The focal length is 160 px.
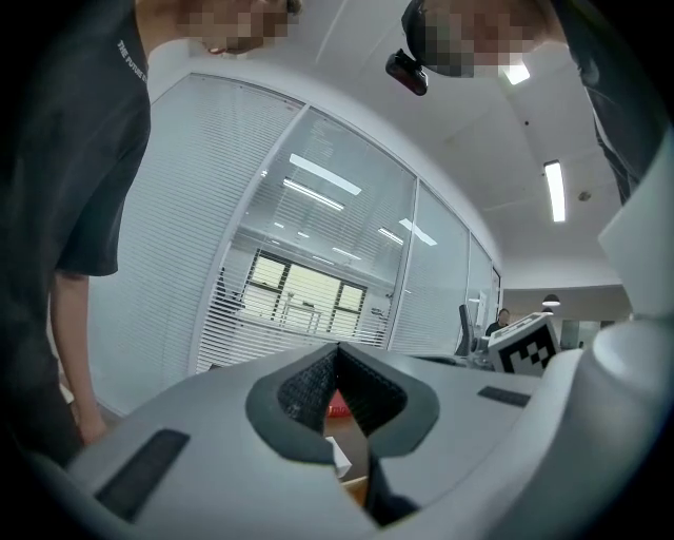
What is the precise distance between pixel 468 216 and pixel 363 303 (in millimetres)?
1863

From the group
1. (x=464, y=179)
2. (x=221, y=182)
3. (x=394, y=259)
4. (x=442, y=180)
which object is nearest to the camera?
(x=221, y=182)

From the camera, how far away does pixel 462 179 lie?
1.696m

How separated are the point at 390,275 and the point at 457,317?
3.393 feet

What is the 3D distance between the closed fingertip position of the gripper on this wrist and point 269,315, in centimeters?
68.9

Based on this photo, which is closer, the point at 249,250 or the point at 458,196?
the point at 249,250

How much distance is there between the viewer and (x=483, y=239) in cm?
181.9

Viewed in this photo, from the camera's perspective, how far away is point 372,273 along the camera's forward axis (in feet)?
3.075

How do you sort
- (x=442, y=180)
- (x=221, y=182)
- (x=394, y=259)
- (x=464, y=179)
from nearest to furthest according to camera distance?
(x=221, y=182) → (x=394, y=259) → (x=442, y=180) → (x=464, y=179)

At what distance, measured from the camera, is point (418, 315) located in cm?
107.0

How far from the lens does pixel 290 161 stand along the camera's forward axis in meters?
0.770

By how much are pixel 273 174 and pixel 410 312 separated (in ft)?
3.955

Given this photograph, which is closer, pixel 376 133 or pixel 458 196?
pixel 376 133

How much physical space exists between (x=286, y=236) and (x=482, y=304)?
2.507 m

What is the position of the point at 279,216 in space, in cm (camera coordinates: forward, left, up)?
(74.3, 28.4, 25.4)

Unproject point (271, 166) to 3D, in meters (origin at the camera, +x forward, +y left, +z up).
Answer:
(0.728, 0.350, 0.543)

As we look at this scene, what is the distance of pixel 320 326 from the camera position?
0.788m

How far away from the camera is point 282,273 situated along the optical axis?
736 mm

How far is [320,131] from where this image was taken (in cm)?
85.8

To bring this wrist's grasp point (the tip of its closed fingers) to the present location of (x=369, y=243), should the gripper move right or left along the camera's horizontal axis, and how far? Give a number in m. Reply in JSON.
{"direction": "right", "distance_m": 0.186}

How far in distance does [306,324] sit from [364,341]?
0.372 metres

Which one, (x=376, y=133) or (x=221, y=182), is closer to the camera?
(x=221, y=182)

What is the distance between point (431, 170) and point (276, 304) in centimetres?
183.8

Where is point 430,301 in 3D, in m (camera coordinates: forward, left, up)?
(1.140, -0.736, -0.263)

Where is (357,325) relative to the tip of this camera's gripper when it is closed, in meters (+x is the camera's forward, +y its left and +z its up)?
(0.766, -0.109, -0.276)

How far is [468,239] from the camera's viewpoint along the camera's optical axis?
155.4 centimetres

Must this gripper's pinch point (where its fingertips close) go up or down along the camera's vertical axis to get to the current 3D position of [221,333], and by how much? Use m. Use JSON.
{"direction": "down", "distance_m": 0.244}
